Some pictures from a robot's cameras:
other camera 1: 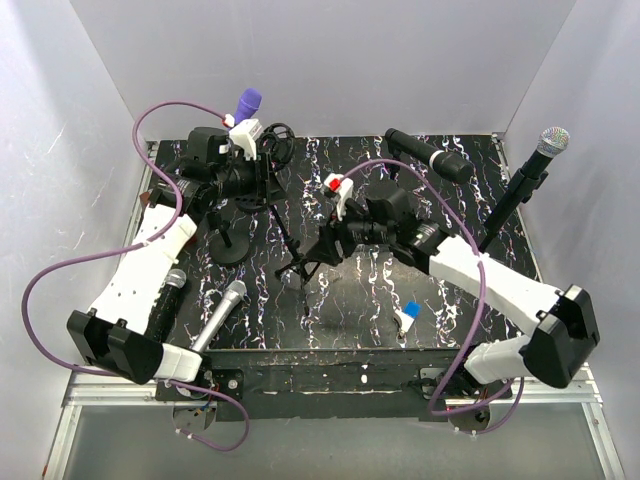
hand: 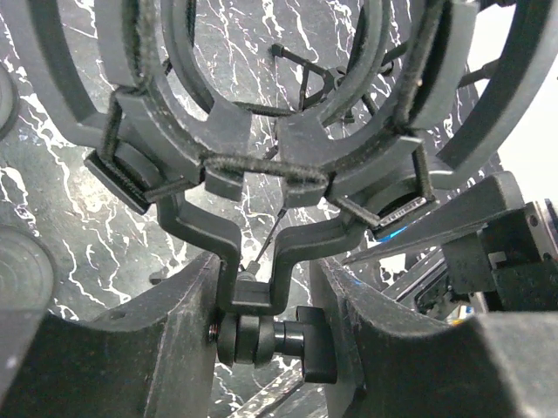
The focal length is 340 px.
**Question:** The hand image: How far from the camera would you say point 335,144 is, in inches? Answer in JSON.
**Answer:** {"answer_in": 3.1}

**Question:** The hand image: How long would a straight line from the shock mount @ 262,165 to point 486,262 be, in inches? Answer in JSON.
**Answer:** {"answer_in": 8.0}

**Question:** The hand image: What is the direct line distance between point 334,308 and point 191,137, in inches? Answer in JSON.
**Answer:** {"answer_in": 2.0}

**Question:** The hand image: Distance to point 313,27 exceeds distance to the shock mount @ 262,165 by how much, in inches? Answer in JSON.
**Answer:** {"answer_in": 16.9}

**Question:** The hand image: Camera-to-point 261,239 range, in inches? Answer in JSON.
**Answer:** {"answer_in": 18.0}

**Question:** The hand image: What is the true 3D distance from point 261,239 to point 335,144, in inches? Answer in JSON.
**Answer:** {"answer_in": 15.0}

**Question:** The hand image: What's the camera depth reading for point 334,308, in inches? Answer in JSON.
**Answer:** {"answer_in": 3.2}

